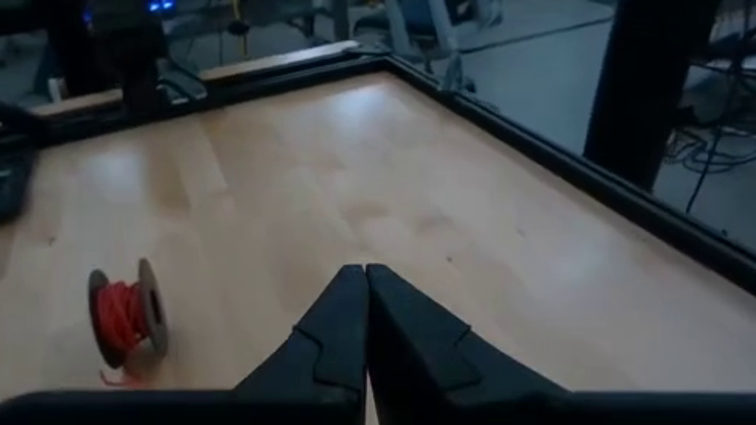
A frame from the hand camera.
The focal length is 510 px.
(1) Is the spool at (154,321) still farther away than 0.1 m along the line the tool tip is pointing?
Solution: yes
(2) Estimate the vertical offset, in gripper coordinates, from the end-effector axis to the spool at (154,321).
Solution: 0.141 m down
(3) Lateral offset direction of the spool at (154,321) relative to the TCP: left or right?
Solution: left
